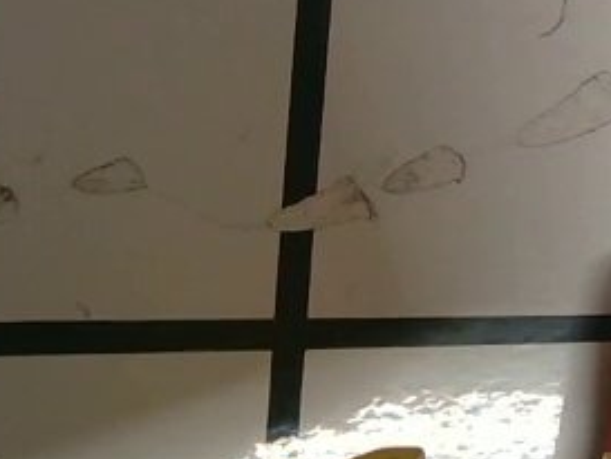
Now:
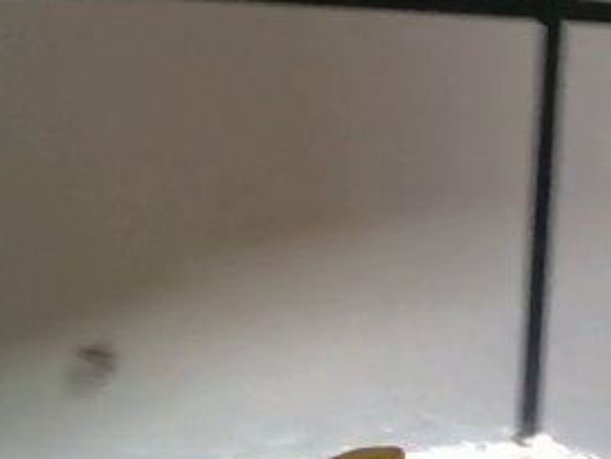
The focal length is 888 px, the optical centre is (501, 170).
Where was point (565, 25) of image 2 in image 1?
out of view
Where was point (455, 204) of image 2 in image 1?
out of view
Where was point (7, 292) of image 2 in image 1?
out of view
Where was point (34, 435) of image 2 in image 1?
out of view
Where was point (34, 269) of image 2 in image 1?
out of view
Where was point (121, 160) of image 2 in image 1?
out of view
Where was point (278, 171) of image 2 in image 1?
out of view
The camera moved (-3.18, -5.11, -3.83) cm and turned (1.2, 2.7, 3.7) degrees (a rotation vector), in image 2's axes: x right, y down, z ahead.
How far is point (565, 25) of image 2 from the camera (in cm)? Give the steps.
Same point in image 1: out of view, so can't triangulate
Depth ≈ 13.1 cm
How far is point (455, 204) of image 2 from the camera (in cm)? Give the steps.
Same point in image 1: out of view, so can't triangulate
Depth ≈ 12.9 cm
